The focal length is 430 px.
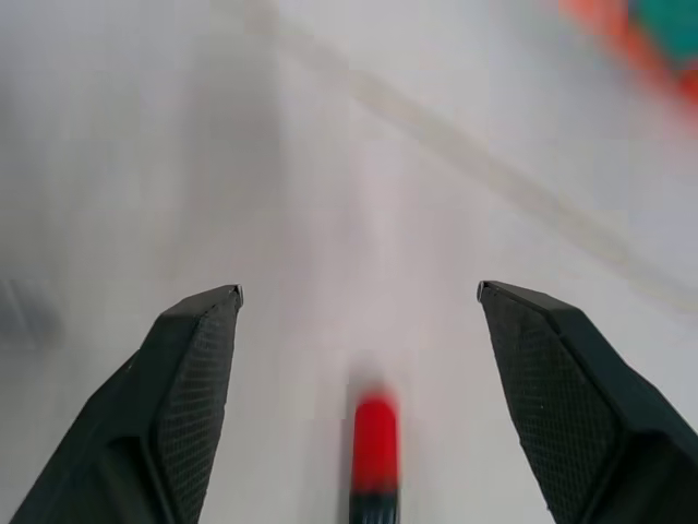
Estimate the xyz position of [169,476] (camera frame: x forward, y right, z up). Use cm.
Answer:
(6.2, -2.5, -3.1)

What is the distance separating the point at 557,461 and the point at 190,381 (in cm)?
6.0

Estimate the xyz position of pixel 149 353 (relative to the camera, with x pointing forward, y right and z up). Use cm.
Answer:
(6.7, -3.0, -1.4)

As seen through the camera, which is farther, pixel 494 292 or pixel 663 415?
pixel 494 292

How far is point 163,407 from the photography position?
6.0 centimetres

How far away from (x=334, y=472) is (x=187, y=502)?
9.6 centimetres

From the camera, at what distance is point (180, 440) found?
0.065 meters

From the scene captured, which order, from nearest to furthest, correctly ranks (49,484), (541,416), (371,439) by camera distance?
(49,484) < (541,416) < (371,439)

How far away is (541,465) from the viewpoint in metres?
0.074

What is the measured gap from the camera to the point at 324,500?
0.149m

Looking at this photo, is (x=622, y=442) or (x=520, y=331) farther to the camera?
(x=520, y=331)

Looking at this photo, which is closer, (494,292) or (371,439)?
(494,292)

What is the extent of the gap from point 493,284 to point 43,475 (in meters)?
0.086

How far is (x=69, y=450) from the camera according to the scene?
2.23 inches

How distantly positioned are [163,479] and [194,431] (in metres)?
0.010

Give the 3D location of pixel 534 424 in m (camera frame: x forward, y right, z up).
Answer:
(0.076, 0.034, -0.028)

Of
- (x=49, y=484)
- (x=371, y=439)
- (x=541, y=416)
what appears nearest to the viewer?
(x=49, y=484)

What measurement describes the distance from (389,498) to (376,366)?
0.151 feet

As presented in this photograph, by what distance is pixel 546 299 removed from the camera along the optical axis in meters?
0.081

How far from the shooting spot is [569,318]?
7.3 cm

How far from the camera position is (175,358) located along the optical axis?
66mm

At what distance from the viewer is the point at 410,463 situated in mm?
153

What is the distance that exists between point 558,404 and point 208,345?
0.060 meters
